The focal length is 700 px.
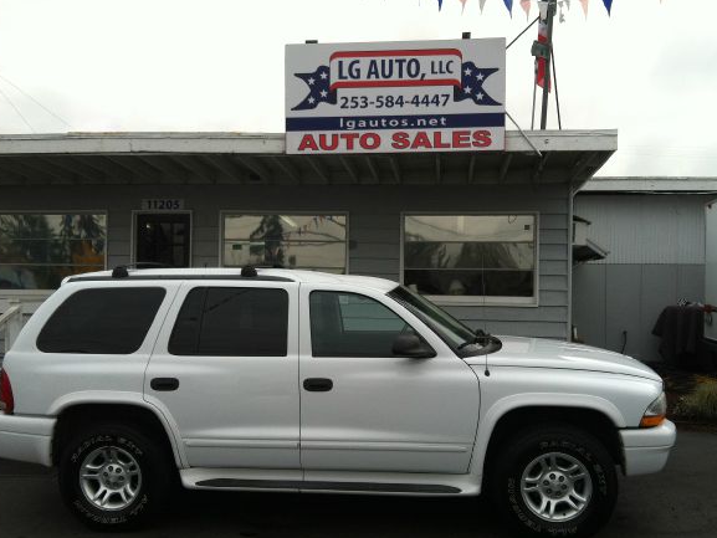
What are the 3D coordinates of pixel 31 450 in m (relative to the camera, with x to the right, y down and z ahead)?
(-2.17, 1.20, 4.61)

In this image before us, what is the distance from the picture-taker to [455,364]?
14.4 feet

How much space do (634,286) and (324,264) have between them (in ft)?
22.2

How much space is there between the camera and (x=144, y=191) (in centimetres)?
977

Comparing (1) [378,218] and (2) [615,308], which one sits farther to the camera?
(2) [615,308]

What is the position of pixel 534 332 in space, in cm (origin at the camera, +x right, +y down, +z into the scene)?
(234, 84, 921)

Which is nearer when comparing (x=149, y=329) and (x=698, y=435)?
(x=149, y=329)

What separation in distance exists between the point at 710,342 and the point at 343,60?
7782 mm

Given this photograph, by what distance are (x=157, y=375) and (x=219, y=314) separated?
562 millimetres

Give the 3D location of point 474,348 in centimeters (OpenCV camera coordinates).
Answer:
(79, 54, 473)

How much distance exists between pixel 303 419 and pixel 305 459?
0.83 ft

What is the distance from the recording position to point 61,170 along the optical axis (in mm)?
9442

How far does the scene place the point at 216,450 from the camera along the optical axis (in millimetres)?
4478

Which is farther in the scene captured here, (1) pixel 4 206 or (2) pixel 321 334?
(1) pixel 4 206

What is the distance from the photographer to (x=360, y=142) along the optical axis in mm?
7892

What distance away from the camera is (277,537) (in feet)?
14.8

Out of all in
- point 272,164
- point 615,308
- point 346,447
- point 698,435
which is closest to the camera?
point 346,447

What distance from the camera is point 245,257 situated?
9.79 metres

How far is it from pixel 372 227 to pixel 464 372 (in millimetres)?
5284

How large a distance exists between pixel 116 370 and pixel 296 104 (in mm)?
4406

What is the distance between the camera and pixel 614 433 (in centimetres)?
440

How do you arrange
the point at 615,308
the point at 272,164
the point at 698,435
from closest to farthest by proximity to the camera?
the point at 698,435
the point at 272,164
the point at 615,308

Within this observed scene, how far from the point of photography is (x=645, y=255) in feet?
44.5
